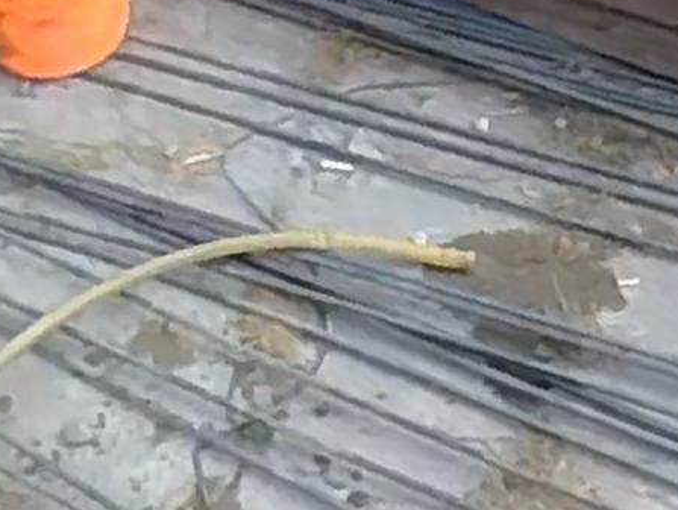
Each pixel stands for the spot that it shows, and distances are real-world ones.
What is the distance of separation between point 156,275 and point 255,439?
0.252 m

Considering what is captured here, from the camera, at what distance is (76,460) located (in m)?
1.390

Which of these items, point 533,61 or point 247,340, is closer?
point 247,340

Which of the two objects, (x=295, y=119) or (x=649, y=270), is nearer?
(x=649, y=270)

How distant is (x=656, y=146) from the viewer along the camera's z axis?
1.603 metres

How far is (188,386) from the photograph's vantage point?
144.5 cm

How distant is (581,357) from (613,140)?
34.1 centimetres

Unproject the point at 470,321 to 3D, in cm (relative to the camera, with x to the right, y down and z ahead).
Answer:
(16.1, 8.0, 146.0)

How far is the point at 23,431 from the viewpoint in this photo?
1426mm

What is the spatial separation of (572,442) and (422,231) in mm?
350

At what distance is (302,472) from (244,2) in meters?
0.783

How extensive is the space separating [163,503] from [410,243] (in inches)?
17.39

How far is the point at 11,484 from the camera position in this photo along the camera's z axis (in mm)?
1371

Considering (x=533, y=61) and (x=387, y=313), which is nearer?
(x=387, y=313)

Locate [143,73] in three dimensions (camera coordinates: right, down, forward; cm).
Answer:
(-28.5, -26.5, 175.4)

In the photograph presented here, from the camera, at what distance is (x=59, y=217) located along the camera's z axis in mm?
1589

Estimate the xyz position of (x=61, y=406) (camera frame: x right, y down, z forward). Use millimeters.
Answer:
(-326, 177, 1438)

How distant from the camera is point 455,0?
1.770 meters

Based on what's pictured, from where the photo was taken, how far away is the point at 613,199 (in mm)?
1573

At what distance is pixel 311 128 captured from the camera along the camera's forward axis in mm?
1667

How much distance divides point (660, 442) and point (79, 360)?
69.1 centimetres
